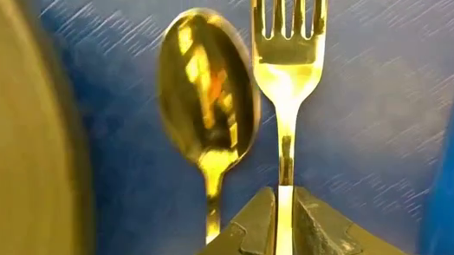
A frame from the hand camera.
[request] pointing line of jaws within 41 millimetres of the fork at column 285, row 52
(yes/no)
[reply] No
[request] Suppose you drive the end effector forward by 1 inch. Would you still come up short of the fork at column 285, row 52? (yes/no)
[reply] No
